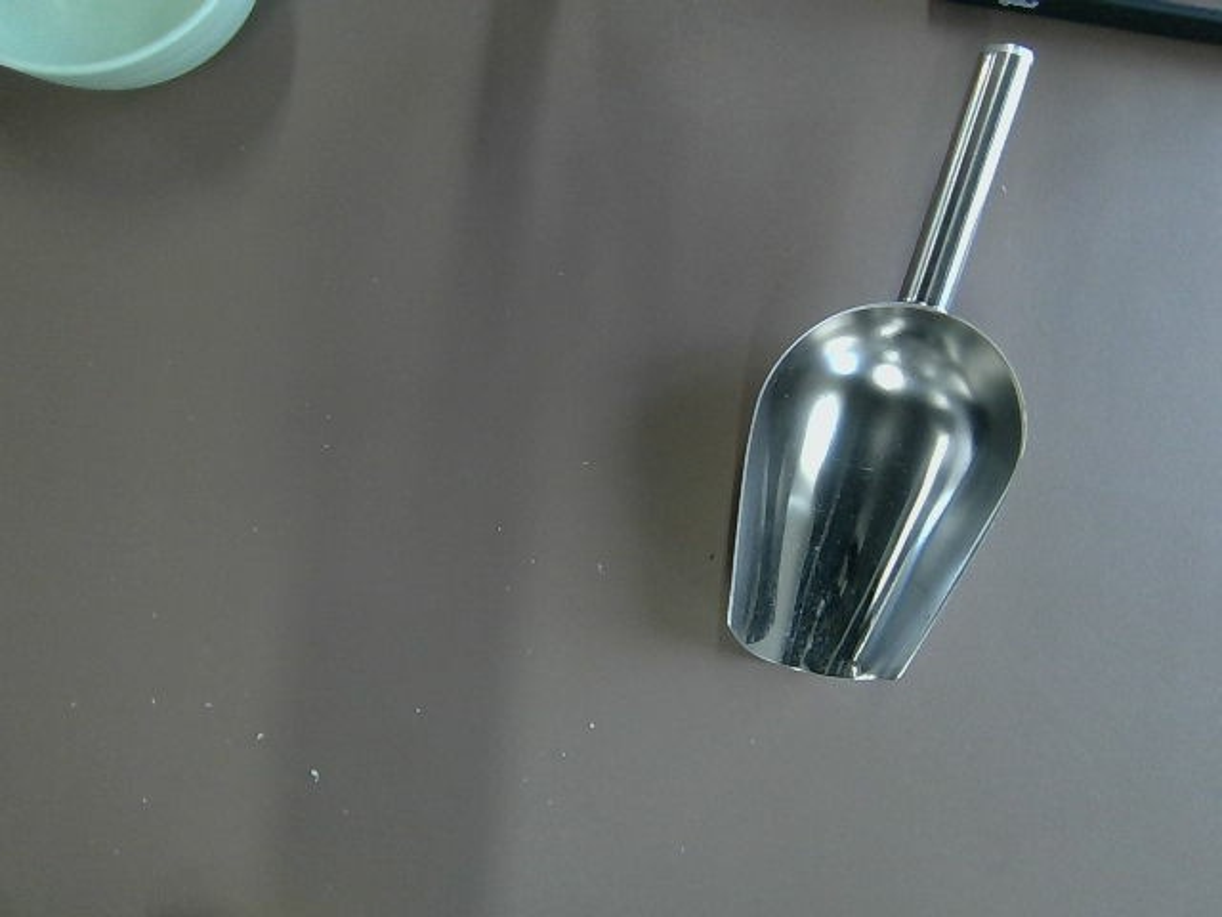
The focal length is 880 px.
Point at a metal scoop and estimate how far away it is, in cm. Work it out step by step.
Location: (888, 425)
Endpoints: (825, 319), (1025, 419)
Size in pixels = sqrt((1025 - 825)^2 + (419 - 319)^2) = 224 px
Actual size ≈ 7.9 cm
Distance from the camera = focal length * actual size / size in pixels = 880 * 7.9 / 224 = 31.0 cm
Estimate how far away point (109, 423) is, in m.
0.36
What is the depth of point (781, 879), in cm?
35.5
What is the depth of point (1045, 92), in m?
0.36
